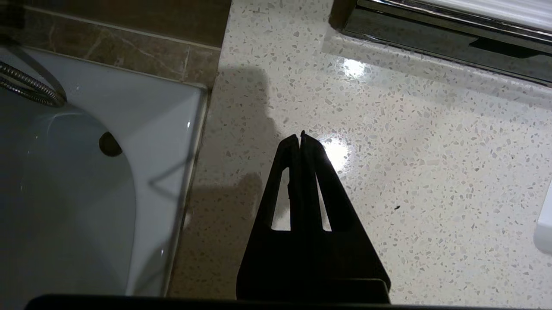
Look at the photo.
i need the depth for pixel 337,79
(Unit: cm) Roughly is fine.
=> 25 centimeters from the camera.
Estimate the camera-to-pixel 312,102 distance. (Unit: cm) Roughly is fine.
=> 25 centimeters or so.
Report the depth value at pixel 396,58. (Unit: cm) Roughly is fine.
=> 24 centimeters.
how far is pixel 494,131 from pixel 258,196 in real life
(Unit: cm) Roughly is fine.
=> Close to 22 centimeters.
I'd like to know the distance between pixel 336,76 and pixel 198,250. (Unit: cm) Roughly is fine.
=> I get 21 centimeters.
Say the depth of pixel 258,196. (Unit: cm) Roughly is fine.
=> Estimated at 26 centimeters.
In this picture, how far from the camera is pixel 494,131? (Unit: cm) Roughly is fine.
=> Around 25 centimeters.
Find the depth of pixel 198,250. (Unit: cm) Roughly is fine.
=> The camera is 27 centimeters from pixel 198,250.
